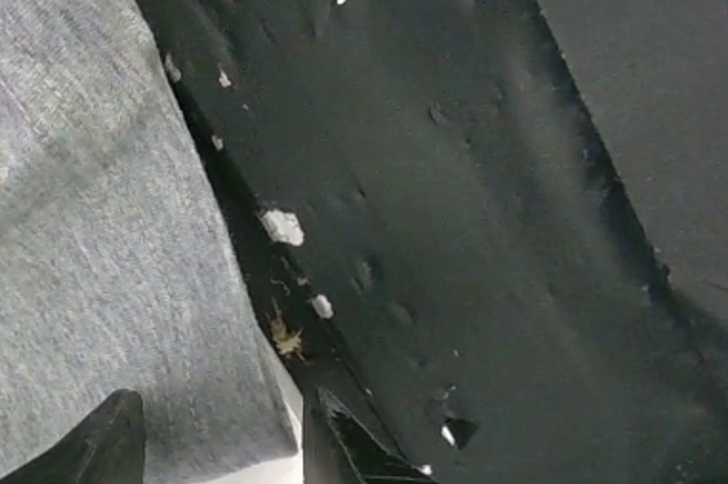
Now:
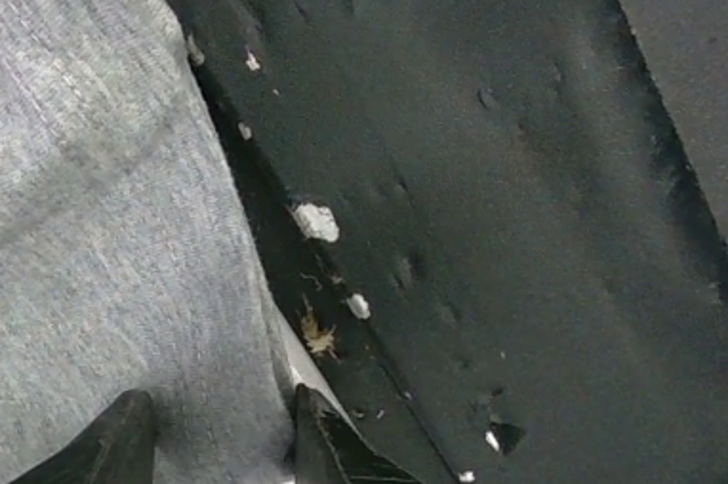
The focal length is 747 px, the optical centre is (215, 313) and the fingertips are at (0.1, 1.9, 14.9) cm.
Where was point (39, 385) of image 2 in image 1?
[25, 378]
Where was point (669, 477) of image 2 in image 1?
[612, 470]
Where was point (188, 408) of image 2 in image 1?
[171, 389]
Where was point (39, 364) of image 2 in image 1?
[27, 353]
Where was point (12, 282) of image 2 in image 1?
[0, 273]
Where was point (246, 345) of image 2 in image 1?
[228, 316]
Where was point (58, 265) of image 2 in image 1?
[42, 256]
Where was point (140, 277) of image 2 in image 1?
[118, 267]
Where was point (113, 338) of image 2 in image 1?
[94, 327]
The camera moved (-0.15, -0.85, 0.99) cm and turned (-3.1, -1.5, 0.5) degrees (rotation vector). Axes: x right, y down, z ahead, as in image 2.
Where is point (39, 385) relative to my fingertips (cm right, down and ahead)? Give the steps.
In image 1: (25, 378)
Lens distortion: small
Without the rotation = (25, 378) rotated by (3.1, 1.5, -0.5) degrees = (47, 339)
Shift in y = 339 - 385 = -46 px
Pixels from centre = 339 - 313 = 26 px
Depth = (focal length * move down - pixels from centre * move ahead) / shift = (747 * (-0.85) - 26 * 0.99) / (-46) = (-634.95 - 25.74) / (-46) = -660.69 / (-46) = 14.4 cm
Right of the camera = (x - centre x) * depth / focal length = (39 - 215) * 14.4 / 747 = -3.4 cm
Down from the camera = (y - centre y) * depth / focal length = (385 - 313) * 14.4 / 747 = 1.4 cm
From the fingertips = (right, down, depth) - fingertips = (-3.4, 1.4, 14.4) - (0.1, 1.9, 14.9) = (-3.5, -0.5, -0.5) cm
Between the fingers? maybe
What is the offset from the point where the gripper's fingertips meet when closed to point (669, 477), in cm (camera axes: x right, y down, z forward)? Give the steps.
In image 1: (612, 470)
Lens distortion: small
Without the rotation = (612, 470) rotated by (3.1, 1.5, -0.5) degrees = (635, 427)
Shift in y = 427 - 477 = -50 px
Pixels from centre = 427 - 313 = 114 px
Depth = (focal length * move down - pixels from centre * move ahead) / shift = (747 * (-0.85) - 114 * 0.99) / (-50) = (-634.95 - 112.86) / (-50) = -747.81 / (-50) = 15.0 cm
Right of the camera = (x - centre x) * depth / focal length = (669 - 215) * 15.0 / 747 = 9.1 cm
Down from the camera = (y - centre y) * depth / focal length = (477 - 313) * 15.0 / 747 = 3.3 cm
From the fingertips = (right, down, depth) - fingertips = (9.1, 3.3, 15.0) - (0.1, 1.9, 14.9) = (9.0, 1.4, 0.1) cm
Between the fingers? no
